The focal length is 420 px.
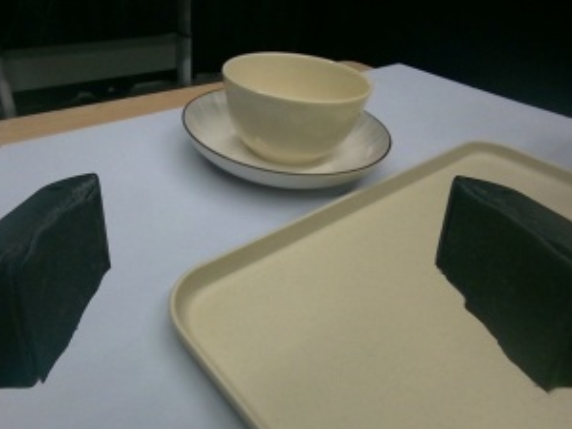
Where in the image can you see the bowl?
(294, 98)

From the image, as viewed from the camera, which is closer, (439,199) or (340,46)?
(439,199)

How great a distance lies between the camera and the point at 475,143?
427mm

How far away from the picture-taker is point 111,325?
20.2 centimetres

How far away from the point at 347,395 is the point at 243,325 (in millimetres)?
61

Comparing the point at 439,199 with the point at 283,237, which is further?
the point at 439,199

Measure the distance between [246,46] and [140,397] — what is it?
8.823 feet

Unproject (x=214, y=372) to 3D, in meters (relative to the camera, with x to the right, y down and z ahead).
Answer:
(-0.031, 0.069, 0.177)

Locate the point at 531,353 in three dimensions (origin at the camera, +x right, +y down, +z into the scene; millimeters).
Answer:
(45, 26, 81)

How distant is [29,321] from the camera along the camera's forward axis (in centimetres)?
6.5

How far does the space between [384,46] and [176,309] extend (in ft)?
3.82

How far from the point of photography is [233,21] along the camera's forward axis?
245.9cm

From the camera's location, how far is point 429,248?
0.29 meters

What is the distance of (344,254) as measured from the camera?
0.27m

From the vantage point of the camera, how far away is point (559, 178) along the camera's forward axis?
0.40m

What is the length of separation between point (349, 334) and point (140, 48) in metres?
1.80

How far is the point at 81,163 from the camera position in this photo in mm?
326

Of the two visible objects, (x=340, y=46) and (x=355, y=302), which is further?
(x=340, y=46)
